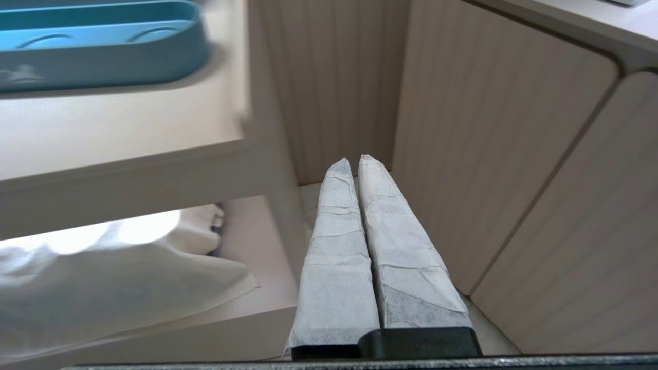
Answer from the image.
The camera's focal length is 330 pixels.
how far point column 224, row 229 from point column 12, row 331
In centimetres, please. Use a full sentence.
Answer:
In the real scene, point column 224, row 229 and point column 12, row 331 are separated by 46.3 centimetres, point to point.
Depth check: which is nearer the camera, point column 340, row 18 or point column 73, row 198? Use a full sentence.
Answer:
Weighing point column 340, row 18 against point column 73, row 198 for camera distance, the nearer is point column 73, row 198.
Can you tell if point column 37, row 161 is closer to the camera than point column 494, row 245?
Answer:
Yes.
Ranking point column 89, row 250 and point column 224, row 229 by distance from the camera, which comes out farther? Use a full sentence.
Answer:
From the camera's viewpoint, the farther of point column 89, row 250 and point column 224, row 229 is point column 224, row 229.
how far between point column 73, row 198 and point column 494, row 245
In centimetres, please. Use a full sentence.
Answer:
The segment joining point column 73, row 198 and point column 494, row 245 has a length of 83.7 centimetres.
